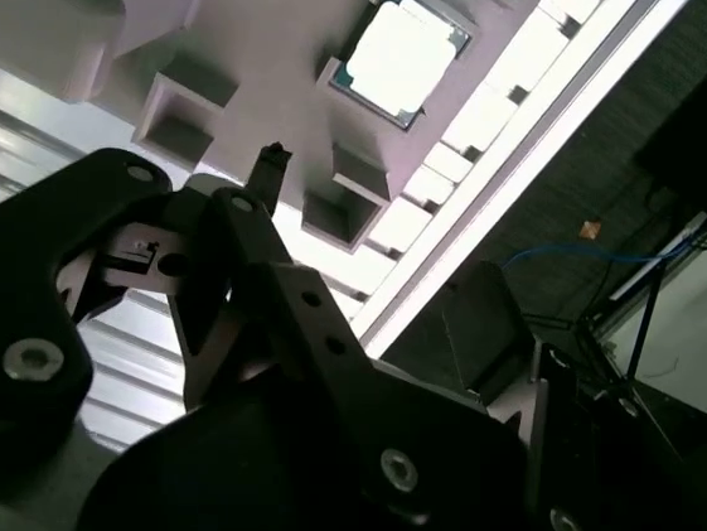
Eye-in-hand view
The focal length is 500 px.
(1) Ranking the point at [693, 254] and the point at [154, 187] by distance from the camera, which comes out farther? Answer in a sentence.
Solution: The point at [693, 254] is further away.
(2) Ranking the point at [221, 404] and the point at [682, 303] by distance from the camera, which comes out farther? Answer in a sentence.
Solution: The point at [682, 303] is further away.
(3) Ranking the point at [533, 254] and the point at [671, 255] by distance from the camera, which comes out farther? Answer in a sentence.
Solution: The point at [533, 254] is further away.
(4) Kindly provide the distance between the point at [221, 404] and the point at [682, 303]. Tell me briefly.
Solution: Looks like 1.422 m.
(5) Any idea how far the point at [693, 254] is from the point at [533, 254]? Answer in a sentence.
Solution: The distance is about 0.346 m.
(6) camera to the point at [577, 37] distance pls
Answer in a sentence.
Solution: The depth is 0.256 m.
